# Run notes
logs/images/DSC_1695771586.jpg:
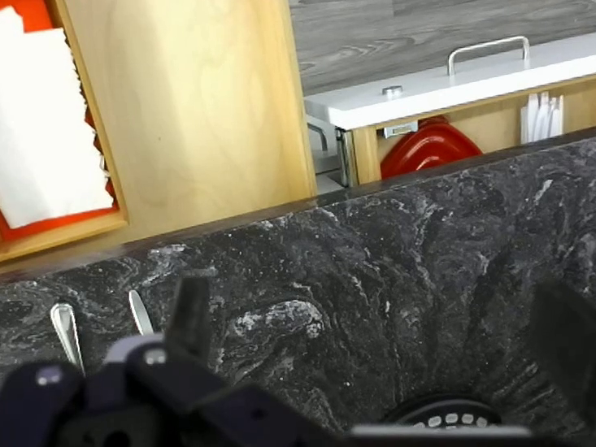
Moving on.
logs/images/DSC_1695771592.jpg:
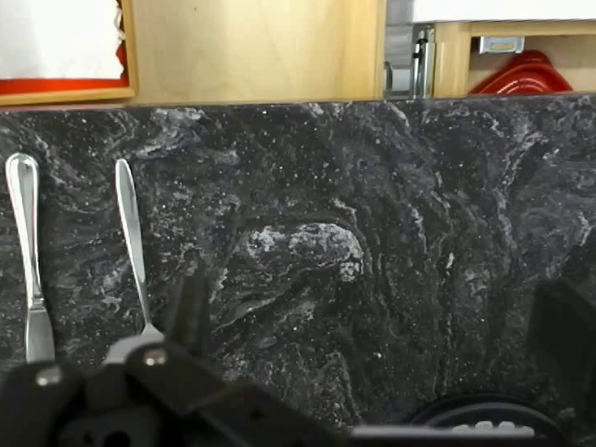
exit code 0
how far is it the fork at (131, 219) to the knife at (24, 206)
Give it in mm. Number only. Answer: 73
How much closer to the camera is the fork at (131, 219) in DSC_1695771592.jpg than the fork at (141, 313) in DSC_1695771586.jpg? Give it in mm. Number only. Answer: 138
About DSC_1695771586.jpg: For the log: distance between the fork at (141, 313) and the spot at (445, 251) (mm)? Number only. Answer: 326
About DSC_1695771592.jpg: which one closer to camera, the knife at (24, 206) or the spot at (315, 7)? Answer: knife at (24, 206)
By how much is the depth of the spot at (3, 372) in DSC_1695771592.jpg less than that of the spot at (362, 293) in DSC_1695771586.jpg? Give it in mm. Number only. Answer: 198
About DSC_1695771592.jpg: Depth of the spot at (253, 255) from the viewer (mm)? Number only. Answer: 456
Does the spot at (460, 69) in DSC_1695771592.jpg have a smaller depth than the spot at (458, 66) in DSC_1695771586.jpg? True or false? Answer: true
